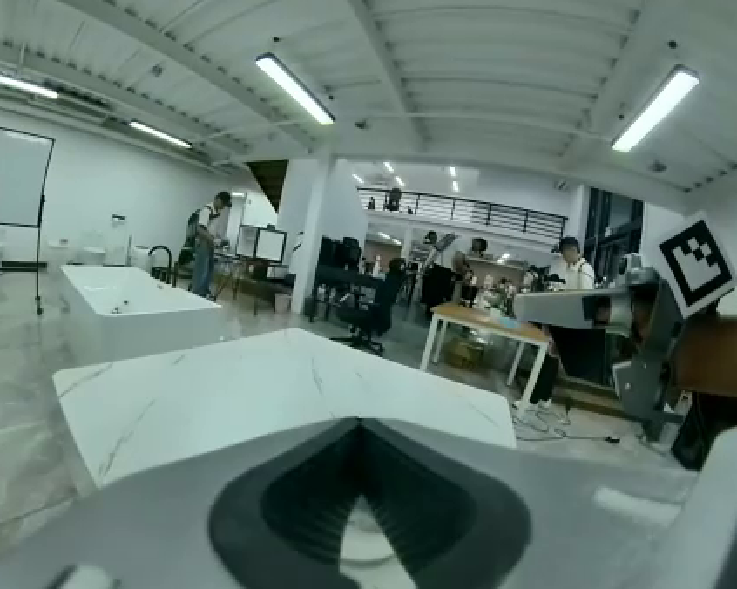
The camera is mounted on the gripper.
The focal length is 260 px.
Does the camera see the surface at (293,312) from a shorter distance than the surface at (375,140)? (Y/N)

N

What depth would a depth sensor at the camera report for the surface at (382,119), in m? Tell me briefly.

Looks like 3.06 metres.

Need depth of the surface at (530,199) from the camera. Answer in m. Answer in a sentence.

That's 5.74 metres.

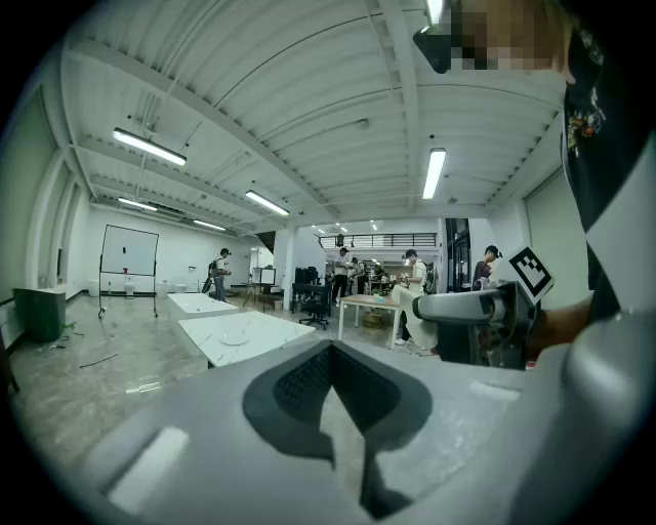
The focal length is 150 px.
Does the camera see the surface at (317,154) from a shorter distance than the surface at (256,346)? (Y/N)

N

What depth would a depth sensor at the camera report for the surface at (332,120), in m? Tell me briefly.

Looks like 1.44 metres.

Need depth of the surface at (250,306) from the camera. Answer in m. Answer in a sentence.

That's 4.44 metres.

